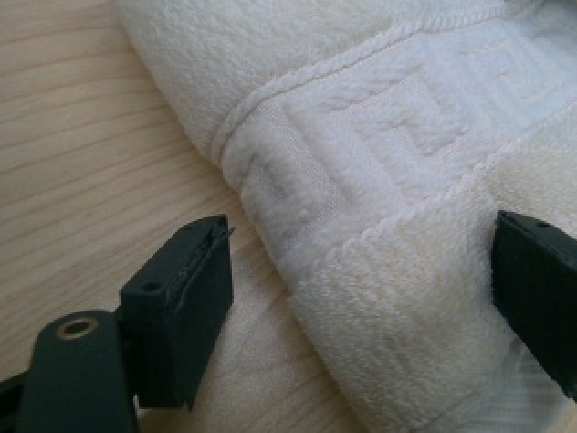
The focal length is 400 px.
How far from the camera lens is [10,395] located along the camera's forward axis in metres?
0.06

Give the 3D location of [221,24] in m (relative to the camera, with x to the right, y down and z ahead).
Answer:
(-0.016, -0.047, 0.098)

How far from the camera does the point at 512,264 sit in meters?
0.08

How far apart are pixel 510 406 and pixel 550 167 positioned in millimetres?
64

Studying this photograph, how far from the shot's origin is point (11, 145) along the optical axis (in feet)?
0.40

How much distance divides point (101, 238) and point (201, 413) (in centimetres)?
5.4

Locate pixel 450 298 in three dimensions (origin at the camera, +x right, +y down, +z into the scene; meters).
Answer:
(0.035, 0.018, 0.083)

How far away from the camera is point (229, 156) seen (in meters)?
0.10

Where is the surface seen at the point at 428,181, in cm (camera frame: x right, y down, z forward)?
(3.3, -0.8, 9.2)

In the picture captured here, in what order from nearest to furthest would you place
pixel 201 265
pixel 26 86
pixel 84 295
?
1. pixel 201 265
2. pixel 84 295
3. pixel 26 86

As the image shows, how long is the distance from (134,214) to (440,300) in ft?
0.28

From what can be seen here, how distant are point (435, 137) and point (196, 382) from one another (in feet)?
0.25

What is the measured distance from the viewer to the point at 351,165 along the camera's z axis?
90 millimetres

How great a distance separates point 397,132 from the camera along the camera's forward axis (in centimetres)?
9.6

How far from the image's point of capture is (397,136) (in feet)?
0.31

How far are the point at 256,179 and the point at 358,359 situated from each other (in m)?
0.04

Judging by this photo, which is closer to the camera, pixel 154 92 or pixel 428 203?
pixel 428 203

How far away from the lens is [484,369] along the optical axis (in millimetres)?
81

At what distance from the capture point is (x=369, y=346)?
0.261ft

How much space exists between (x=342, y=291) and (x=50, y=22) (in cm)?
14.4

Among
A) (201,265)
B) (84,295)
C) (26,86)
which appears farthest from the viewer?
(26,86)

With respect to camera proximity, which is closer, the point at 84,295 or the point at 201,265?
the point at 201,265

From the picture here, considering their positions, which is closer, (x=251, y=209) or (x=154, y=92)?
(x=251, y=209)
